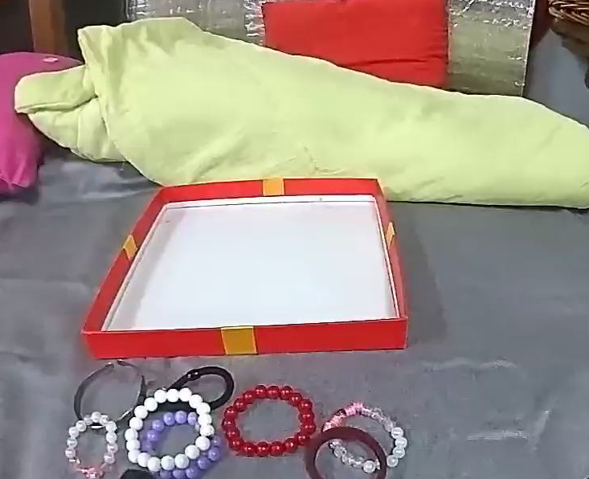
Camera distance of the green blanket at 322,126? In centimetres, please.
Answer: approx. 61.4 cm
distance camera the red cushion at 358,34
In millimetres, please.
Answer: approx. 1037 mm
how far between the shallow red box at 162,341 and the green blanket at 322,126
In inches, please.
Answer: approx. 13.9 in
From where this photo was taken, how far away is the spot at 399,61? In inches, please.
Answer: approx. 40.3 in
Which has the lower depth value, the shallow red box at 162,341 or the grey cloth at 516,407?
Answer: the grey cloth
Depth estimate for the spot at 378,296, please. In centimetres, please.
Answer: approx. 43.3 cm
